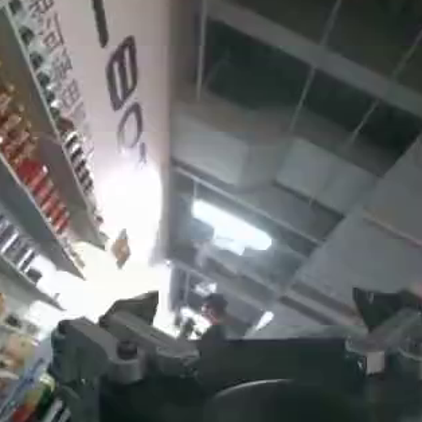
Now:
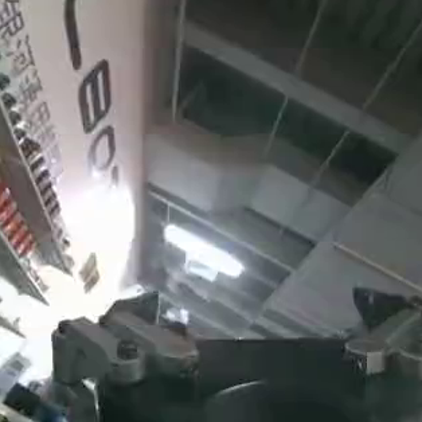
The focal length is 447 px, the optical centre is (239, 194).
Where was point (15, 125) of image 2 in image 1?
[50, 104]
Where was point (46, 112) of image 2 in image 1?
[76, 90]
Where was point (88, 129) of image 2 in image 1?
[116, 106]
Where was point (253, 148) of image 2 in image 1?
[280, 121]
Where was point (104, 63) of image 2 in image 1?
[130, 40]
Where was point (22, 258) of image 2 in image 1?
[59, 235]
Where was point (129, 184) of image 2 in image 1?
[157, 161]
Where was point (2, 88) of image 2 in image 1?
[36, 67]
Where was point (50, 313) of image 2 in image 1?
[87, 288]
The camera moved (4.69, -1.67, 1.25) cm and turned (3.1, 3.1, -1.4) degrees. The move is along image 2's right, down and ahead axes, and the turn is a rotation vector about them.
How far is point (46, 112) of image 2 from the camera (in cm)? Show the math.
Match in image 1: (76, 90)
Lens distortion: small
Corrected for the turn = (76, 90) rotated by (-3.1, -3.1, 1.4) degrees = (52, 109)
Shift in x = 52 - 46 = 6 px, too small to triangulate
Depth: about 313.6 cm
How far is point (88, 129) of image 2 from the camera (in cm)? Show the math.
Match in image 1: (116, 106)
Lens distortion: small
Corrected for the turn = (116, 106) rotated by (-3.1, -3.1, 1.4) degrees = (93, 126)
Shift in x = 93 - 88 = 5 px, too small to triangulate
Depth: about 391.7 cm
